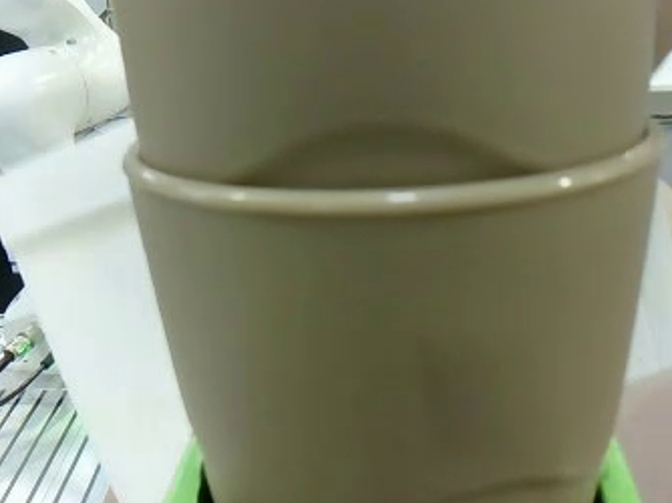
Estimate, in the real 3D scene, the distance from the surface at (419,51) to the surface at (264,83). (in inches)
0.6 in or so.
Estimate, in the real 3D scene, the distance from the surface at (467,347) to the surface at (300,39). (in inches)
1.5 in or so.
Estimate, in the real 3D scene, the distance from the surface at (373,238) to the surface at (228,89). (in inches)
0.8 in or so.
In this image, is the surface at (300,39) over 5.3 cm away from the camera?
yes
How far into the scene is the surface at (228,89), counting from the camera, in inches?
About 2.8 in from the camera.
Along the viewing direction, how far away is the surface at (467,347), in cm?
7.8 cm from the camera.
